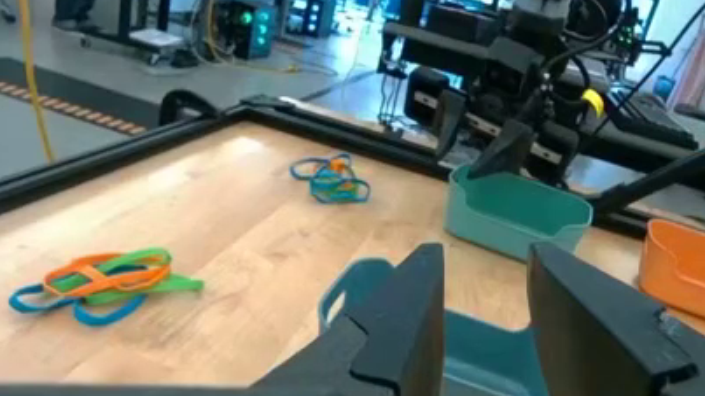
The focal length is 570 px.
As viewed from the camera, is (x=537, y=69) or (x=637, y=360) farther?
(x=537, y=69)

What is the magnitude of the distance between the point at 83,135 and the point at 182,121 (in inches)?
92.02

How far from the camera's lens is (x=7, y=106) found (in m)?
2.979

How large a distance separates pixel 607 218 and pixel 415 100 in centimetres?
31.8

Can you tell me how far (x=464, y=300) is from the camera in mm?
488

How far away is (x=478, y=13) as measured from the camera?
1.087 m

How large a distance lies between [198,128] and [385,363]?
2.254 feet

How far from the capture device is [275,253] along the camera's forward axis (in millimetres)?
502

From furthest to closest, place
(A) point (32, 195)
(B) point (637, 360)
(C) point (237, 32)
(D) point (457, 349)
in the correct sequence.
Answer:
1. (C) point (237, 32)
2. (A) point (32, 195)
3. (D) point (457, 349)
4. (B) point (637, 360)

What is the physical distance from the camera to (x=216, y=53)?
430.4 cm

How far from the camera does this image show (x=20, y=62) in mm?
3557

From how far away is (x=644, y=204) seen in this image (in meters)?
0.809

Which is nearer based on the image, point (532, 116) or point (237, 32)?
point (532, 116)

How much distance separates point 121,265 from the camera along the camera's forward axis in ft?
1.343

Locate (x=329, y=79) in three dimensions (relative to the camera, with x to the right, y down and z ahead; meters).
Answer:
(-0.159, -0.912, 4.419)

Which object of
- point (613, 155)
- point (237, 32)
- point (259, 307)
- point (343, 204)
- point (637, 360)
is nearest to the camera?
point (637, 360)

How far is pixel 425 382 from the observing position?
0.259 feet

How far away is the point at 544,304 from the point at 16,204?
19.60 inches

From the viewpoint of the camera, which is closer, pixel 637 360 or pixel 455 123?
pixel 637 360

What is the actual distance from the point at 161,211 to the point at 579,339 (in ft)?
1.637

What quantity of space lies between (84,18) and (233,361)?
4260 mm

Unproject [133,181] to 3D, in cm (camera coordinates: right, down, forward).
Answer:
(-20.5, -1.6, 57.4)

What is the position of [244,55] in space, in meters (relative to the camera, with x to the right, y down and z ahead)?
(-0.816, -1.103, 4.500)
